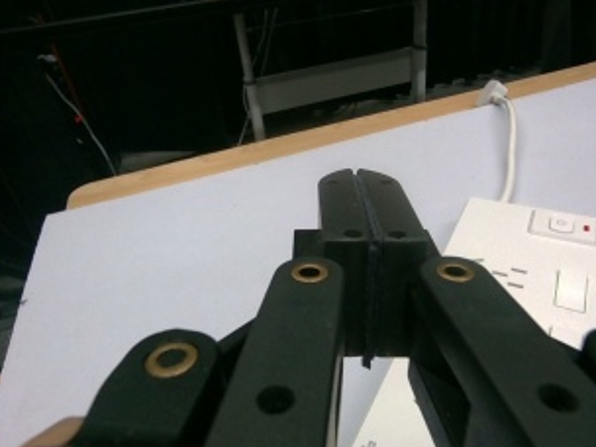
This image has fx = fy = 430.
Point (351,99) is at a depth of 196.9 centimetres.
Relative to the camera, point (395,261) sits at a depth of 8.4 centimetres.
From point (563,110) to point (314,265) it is 49.4 centimetres.
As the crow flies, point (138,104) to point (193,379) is 198.3 centimetres.
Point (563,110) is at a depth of 45.4 centimetres.
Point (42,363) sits 25.5 centimetres from the camera.
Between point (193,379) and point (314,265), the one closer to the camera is point (193,379).
